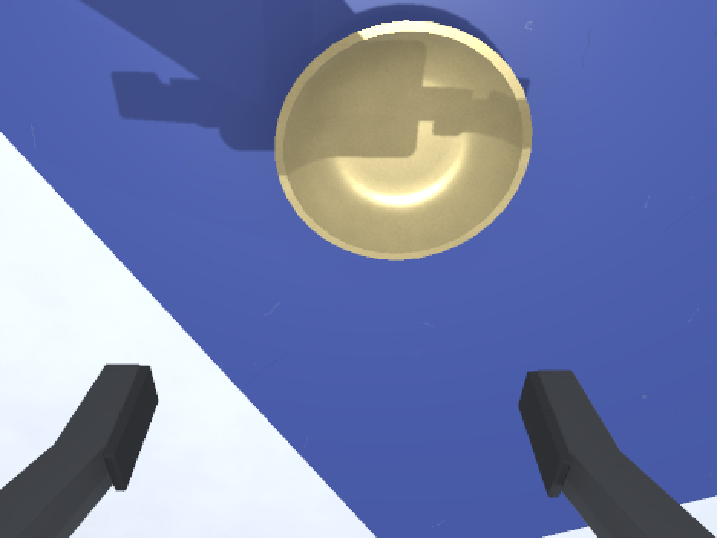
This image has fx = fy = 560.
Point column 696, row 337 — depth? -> Around 28cm
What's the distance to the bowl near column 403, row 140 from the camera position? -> Around 21cm
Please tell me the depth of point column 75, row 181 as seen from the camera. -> Around 22cm
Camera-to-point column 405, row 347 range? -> Around 28cm
